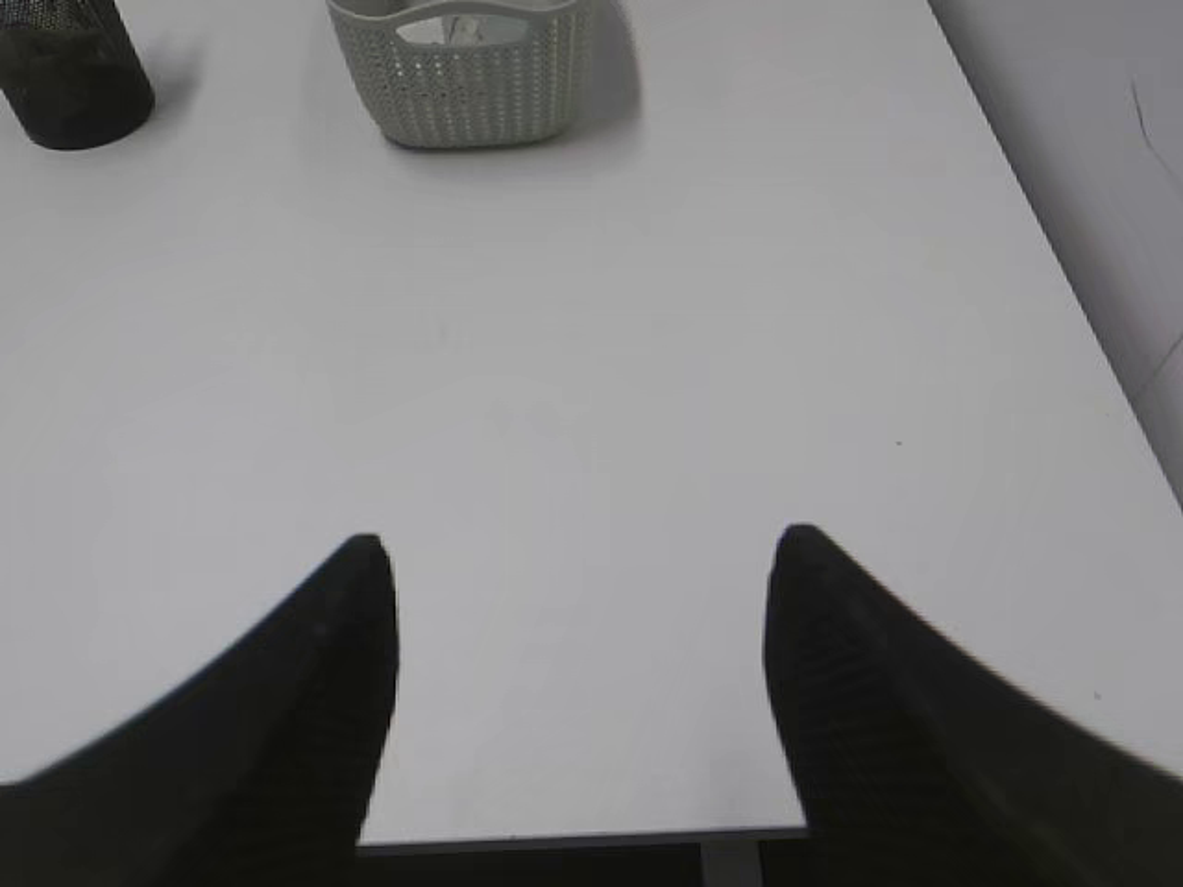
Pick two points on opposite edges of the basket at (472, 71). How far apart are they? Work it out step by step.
Physical size: about 13.1 cm
Opposite edges: (350, 74), (588, 74)
Size in pixels = 588 - 350 = 238 px
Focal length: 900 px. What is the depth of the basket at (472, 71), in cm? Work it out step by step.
Distance = focal length * physical size / size in pixels = 900 * 13.1 / 238 = 49.5 cm
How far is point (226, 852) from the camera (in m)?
0.07
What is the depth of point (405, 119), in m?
0.51
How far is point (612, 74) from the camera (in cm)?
57.7
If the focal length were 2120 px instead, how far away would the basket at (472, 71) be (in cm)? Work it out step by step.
Distance = focal length * physical size / size in pixels = 2120 * 13.1 / 238 = 116.7 cm
